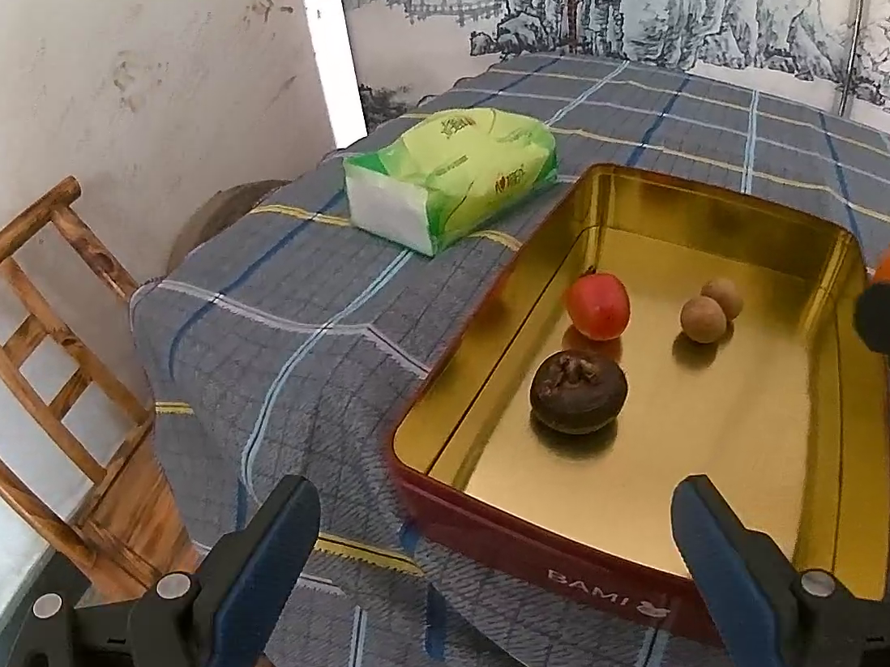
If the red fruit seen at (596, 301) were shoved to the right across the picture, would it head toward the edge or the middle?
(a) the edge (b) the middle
a
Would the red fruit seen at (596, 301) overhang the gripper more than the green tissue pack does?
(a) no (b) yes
a
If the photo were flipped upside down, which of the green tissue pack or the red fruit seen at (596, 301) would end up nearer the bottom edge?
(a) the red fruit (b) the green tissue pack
b
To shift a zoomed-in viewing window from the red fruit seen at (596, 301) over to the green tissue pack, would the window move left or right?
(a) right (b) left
b
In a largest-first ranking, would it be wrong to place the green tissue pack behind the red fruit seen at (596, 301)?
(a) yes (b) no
a
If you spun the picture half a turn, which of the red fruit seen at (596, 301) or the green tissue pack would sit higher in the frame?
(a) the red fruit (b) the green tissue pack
a
